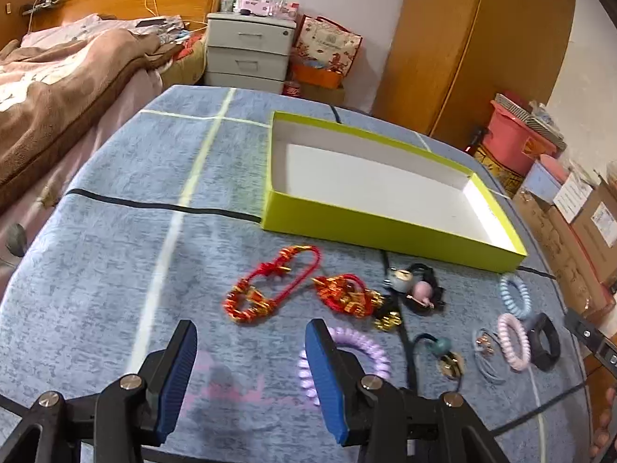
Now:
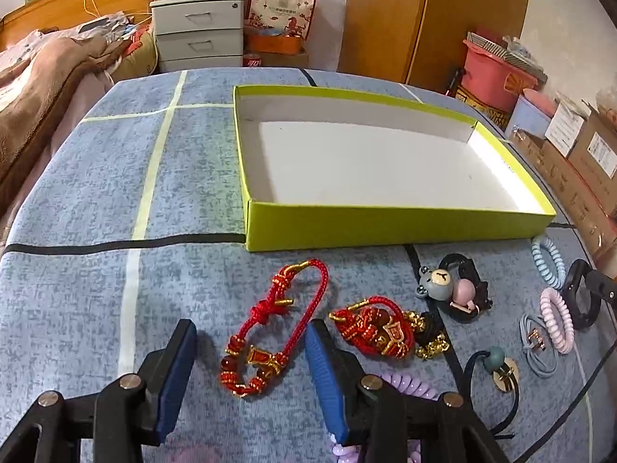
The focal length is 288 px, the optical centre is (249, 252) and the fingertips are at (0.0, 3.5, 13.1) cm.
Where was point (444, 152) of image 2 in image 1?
[438, 193]
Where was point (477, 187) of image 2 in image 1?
[459, 224]
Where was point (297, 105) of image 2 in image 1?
[321, 136]
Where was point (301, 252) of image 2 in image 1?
[300, 237]
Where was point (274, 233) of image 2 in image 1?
[283, 217]
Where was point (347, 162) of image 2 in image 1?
[351, 185]
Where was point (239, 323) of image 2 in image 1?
[247, 271]
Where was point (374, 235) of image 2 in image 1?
[357, 235]
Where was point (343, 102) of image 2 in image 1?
[361, 140]
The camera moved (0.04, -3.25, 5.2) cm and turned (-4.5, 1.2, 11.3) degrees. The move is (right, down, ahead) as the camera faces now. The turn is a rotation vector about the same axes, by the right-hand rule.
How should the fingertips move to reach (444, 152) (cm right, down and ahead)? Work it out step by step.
Same point in image 1: (438, 193)
Lens distortion: too large to triangulate
Estimated depth ≈ 22.3 cm
Right of the camera ≈ 19.2 cm
Down from the camera ≈ -9.9 cm
Offset = (right, down, depth) - fingertips = (19.2, -9.9, 22.3) - (0.0, 3.5, 13.1) = (19.2, -13.4, 9.2) cm
Between the fingers? no
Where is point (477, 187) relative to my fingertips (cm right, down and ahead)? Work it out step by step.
Same point in image 1: (459, 224)
Lens distortion: too large to triangulate
Estimated depth ≈ 19.5 cm
Right of the camera ≈ 20.7 cm
Down from the camera ≈ -5.9 cm
Offset = (right, down, depth) - fingertips = (20.7, -5.9, 19.5) - (0.0, 3.5, 13.1) = (20.7, -9.4, 6.4) cm
Between the fingers? no
